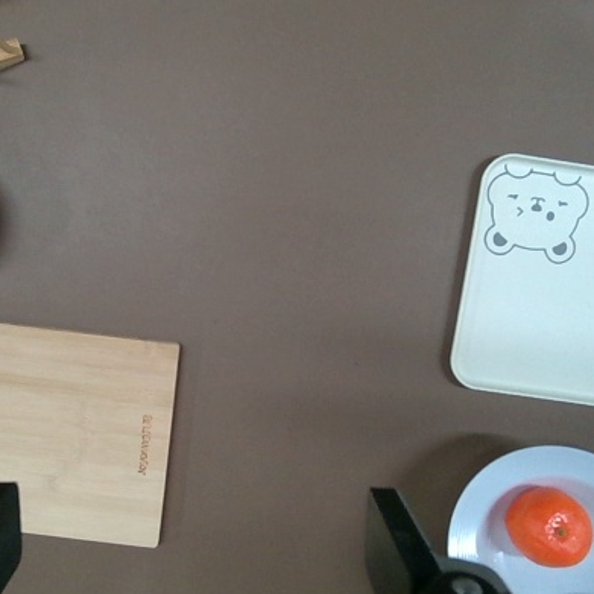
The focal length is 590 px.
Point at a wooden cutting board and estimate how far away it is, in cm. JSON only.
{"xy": [63, 413], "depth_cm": 66.3}
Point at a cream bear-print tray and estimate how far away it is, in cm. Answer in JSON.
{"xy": [585, 306], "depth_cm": 66.2}
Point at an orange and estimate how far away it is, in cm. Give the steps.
Location: (549, 526)
Endpoints: (524, 554), (576, 501)
Size in the image = √((576 - 524)² + (554 - 501)²) = 74 px
Real size ≈ 8.1 cm
Distance = focal length × real size / size in the image = 590 × 8.1 / 74 = 64.6 cm
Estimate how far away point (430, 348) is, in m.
0.67
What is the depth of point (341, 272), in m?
0.66
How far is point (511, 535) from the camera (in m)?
0.66
